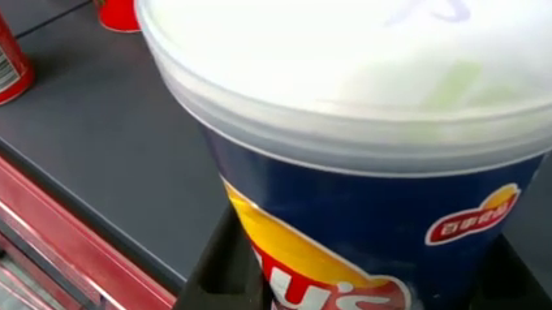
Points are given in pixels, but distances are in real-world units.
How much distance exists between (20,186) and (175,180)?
0.357 feet

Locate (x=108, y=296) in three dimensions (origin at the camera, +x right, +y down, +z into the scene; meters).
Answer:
(-0.106, 0.091, 0.277)

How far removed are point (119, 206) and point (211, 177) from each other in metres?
0.061

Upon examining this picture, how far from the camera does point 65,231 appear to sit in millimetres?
288

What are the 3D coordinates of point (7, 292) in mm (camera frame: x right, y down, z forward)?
(-708, 367, 1173)

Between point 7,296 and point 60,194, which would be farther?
point 7,296

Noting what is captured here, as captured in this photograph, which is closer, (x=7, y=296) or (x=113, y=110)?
(x=113, y=110)

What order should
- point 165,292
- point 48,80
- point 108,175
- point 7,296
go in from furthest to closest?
point 7,296
point 48,80
point 108,175
point 165,292

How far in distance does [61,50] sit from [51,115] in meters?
0.083

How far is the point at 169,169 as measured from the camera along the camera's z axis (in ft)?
0.984

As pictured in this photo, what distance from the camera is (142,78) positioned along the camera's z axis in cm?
36.8

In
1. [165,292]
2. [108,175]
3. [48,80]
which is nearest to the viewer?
[165,292]

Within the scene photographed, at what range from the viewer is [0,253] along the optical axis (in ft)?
3.905

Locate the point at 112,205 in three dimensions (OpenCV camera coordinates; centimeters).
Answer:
(-10.3, 3.3, 28.1)

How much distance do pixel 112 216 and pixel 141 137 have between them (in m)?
0.070

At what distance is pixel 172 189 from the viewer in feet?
0.945

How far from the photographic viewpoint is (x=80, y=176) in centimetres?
29.8

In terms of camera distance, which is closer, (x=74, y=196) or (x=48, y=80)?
(x=74, y=196)

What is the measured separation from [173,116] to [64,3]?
204mm

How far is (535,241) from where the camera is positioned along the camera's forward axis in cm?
25.5

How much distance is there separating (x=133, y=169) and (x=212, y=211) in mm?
67

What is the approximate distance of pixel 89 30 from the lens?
0.414 metres

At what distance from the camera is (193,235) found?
0.263 meters
